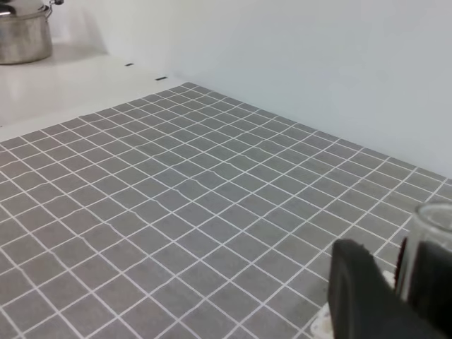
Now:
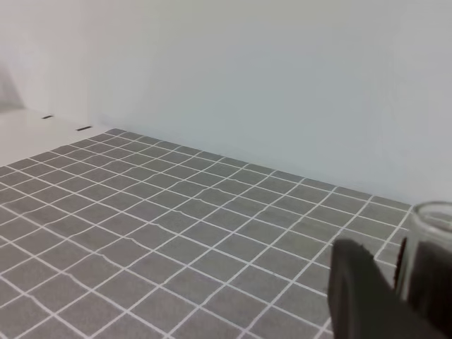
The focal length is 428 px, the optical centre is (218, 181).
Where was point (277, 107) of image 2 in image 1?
[325, 82]
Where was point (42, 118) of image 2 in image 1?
[125, 65]
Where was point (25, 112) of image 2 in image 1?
[108, 58]
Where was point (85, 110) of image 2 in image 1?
[162, 63]
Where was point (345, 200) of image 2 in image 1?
[367, 159]
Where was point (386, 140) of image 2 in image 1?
[405, 118]
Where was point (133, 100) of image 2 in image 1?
[206, 60]
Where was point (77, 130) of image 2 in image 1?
[156, 79]
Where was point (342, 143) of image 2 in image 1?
[372, 115]
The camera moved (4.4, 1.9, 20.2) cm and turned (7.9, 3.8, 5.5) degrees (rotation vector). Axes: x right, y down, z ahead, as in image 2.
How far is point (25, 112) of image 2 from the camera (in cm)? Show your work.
Match in image 1: (108, 58)
Lens distortion: small
Corrected for the turn = (108, 58) rotated by (-7.9, -3.8, -5.5) degrees = (72, 130)
Disparity in x = 72 − 25 = 47 px
Pixels from centre = 72 − 218 = -146 px
Depth = (focal length × move right − pixels from centre × move ahead) / disparity = (428 × 4.4 − (-146) × 20.2) / 47 = (1883.2 − (-2949.2)) / 47 = 4832.4 / 47 = 102.8 cm
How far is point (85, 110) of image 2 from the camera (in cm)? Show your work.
Match in image 1: (162, 63)
Lens distortion: small
Corrected for the turn = (162, 63) rotated by (-7.9, -3.8, -5.5) degrees = (127, 131)
Disparity in x = 127 − 85 = 42 px
Pixels from centre = 127 − 218 = -91 px
Depth = (focal length × move right − pixels from centre × move ahead) / disparity = (428 × 4.4 − (-91) × 20.2) / 42 = (1883.2 − (-1838.2)) / 42 = 3721.4 / 42 = 88.6 cm
